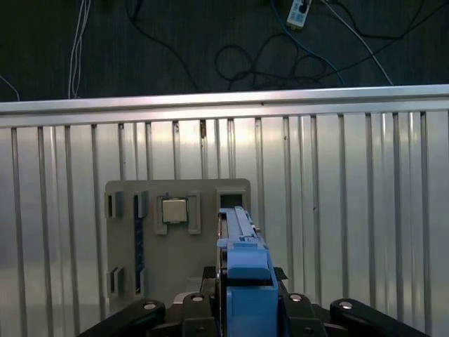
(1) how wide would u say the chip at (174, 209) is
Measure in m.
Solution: 0.034 meters
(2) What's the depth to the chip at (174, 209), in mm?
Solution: 384 millimeters
